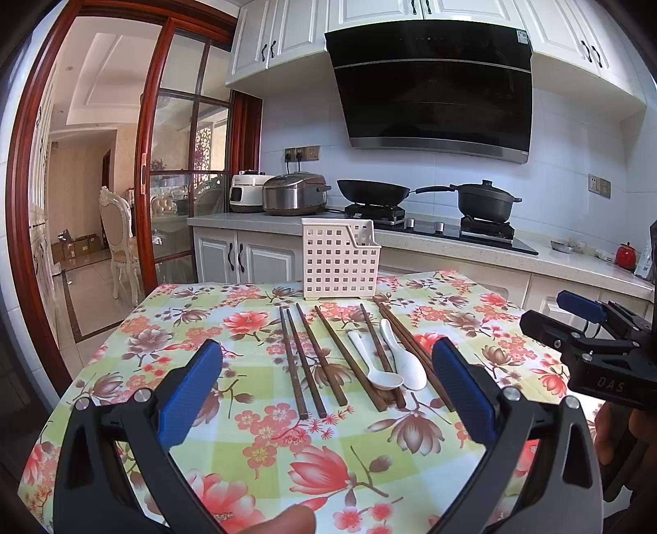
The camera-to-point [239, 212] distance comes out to 1.379 meters.
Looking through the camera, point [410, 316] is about 0.423 meters away.
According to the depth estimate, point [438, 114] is 0.882 meters from the camera.
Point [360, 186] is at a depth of 0.922 meters.
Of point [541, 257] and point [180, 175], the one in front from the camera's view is point [541, 257].
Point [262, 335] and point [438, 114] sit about 1.104 meters from each other.
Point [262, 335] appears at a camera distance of 0.356 meters.
